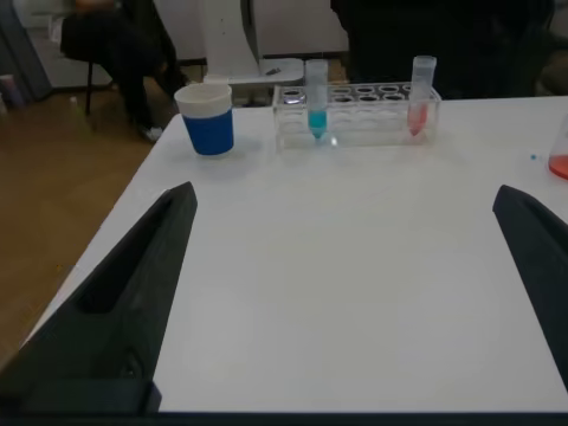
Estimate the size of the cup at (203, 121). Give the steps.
Real span ≈ 10.2 cm
Edges: (202, 84), (205, 153)
Span in pixels = √((205 − 202)² + (153 − 84)²) = 69 px
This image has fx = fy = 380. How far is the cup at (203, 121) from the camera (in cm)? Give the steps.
Distance from the camera = focal length × real span ÷ span in pixels = 380 × 10.2 ÷ 69 = 56.2 cm
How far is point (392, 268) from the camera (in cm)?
38.1
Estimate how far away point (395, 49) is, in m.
1.160
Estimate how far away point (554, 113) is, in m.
0.643
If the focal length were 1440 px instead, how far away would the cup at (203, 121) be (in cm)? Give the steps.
Distance from the camera = focal length × real span ÷ span in pixels = 1440 × 10.2 ÷ 69 = 212.9 cm
